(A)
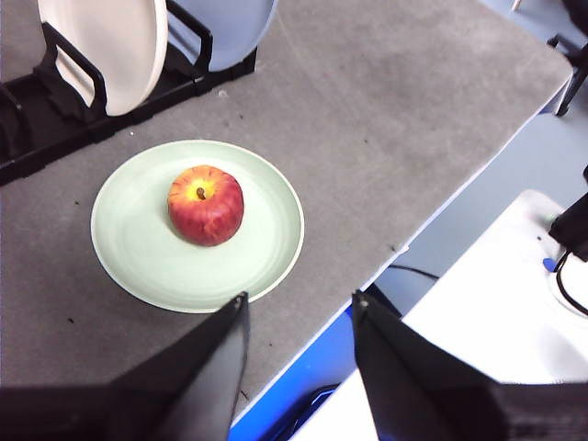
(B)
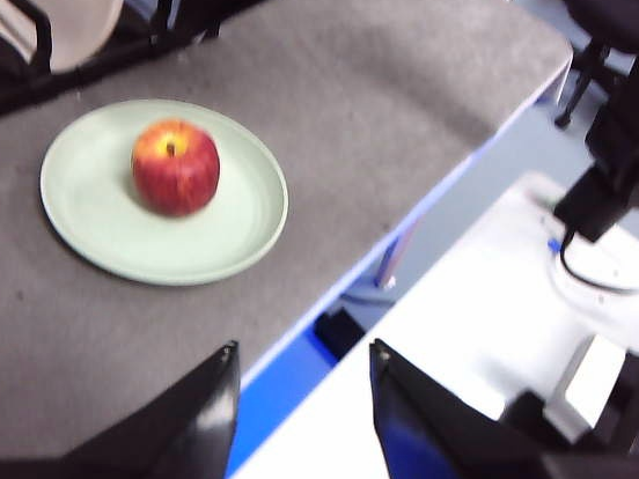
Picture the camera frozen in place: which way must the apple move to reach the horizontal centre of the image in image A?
Right

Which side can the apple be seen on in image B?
Left

